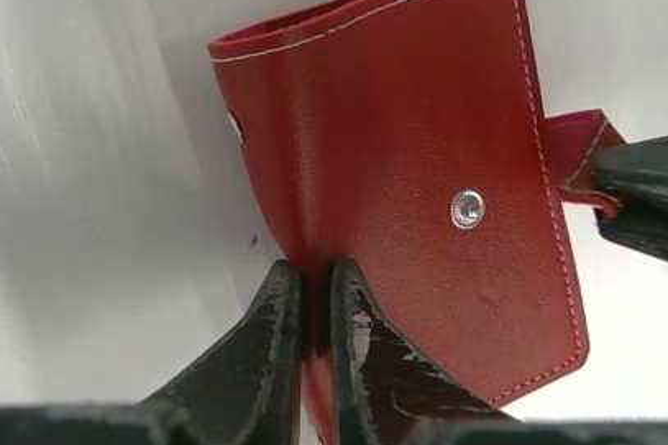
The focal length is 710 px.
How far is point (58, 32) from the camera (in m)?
0.13
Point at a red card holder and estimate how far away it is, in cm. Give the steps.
Pixel: (414, 169)
Endpoints: (281, 247), (616, 135)
Size in the image = √((616 - 281)² + (247 - 135)²) = 353 px
True size ≈ 7.5 cm
Distance = focal length × true size / size in the image = 710 × 7.5 / 353 = 15.1 cm
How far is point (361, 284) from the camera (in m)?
0.13
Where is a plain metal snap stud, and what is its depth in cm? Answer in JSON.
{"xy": [466, 207], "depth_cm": 15.6}
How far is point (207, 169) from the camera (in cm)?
15.0
